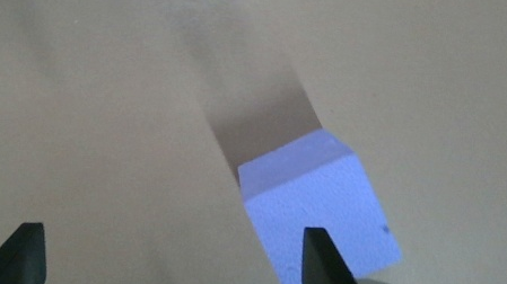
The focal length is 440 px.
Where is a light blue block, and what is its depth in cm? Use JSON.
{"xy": [309, 183], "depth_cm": 20.9}
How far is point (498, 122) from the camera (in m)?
0.264
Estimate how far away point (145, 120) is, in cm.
27.2
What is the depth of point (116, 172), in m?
0.276
